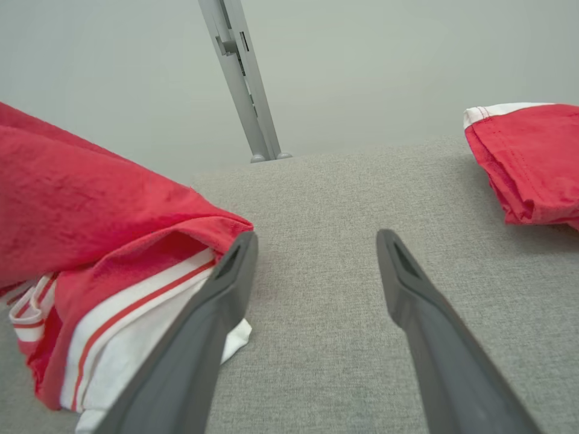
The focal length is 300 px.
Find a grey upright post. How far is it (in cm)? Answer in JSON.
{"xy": [239, 78], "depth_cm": 63.5}
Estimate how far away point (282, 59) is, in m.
0.594
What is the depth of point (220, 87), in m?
0.648
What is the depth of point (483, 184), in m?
0.277
